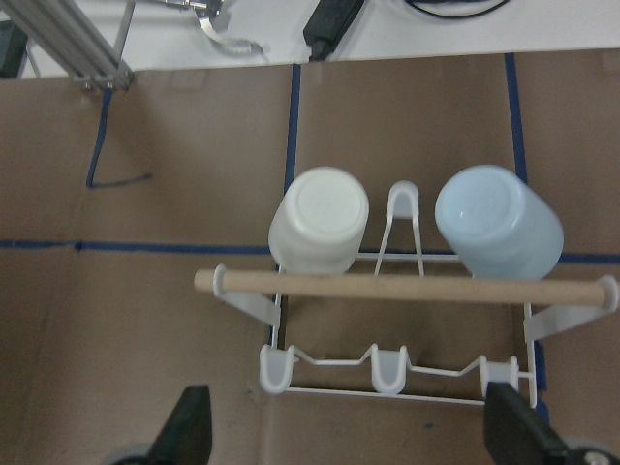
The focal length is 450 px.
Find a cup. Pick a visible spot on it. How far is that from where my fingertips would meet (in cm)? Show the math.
Where the fingertips would meet: at (345, 394), depth ≈ 16.0 cm
Cup: at (505, 232), depth ≈ 28.1 cm
Ahead = object depth - fingertip depth = 28.1 - 16.0 = 12.1 cm
Right of the fingertips ≈ 10.9 cm
Down from the fingertips ≈ -5.7 cm
Straight-line distance = √(ahead² + right² + down²) = √(12.1² + 10.9² + (-5.7)²) = 17.3 cm
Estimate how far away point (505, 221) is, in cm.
28.0
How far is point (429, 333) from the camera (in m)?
0.413
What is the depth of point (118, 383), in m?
0.448
